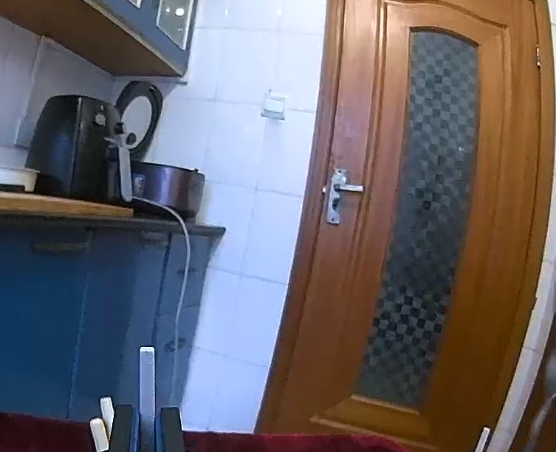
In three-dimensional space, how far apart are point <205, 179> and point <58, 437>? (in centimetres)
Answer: 120.4
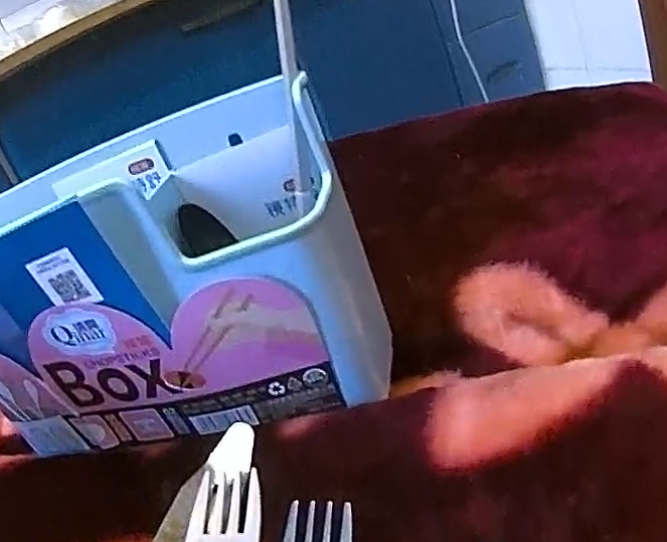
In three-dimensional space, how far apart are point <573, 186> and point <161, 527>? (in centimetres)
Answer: 26.1
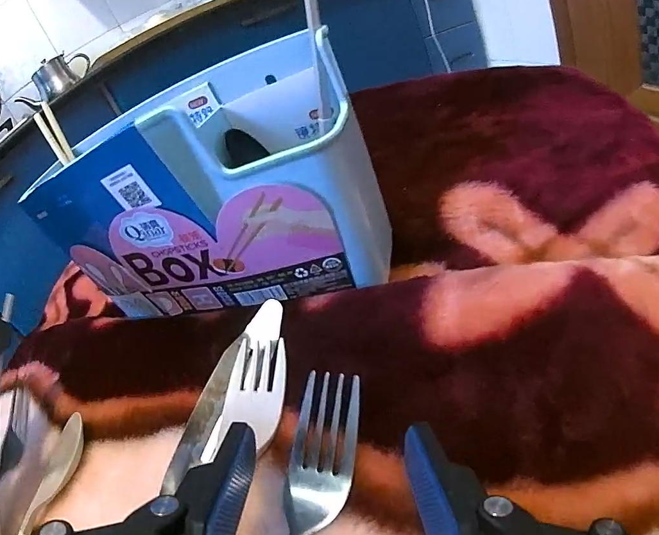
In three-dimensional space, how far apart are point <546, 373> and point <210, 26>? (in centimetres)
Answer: 77.6
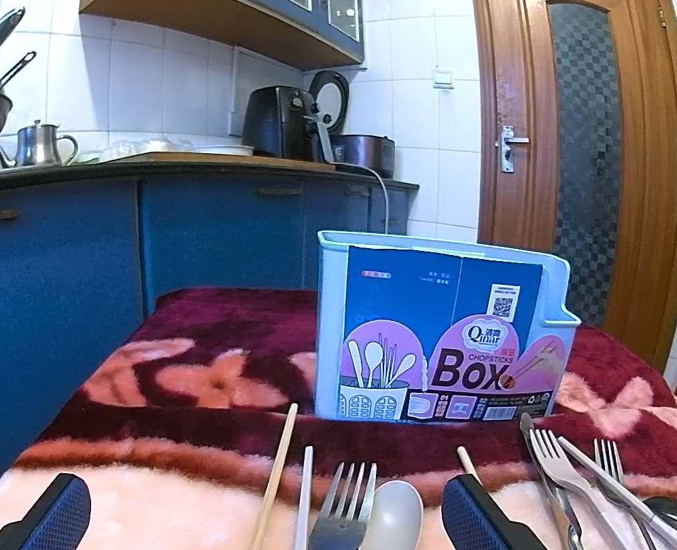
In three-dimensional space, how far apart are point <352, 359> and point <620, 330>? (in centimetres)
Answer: 153.9
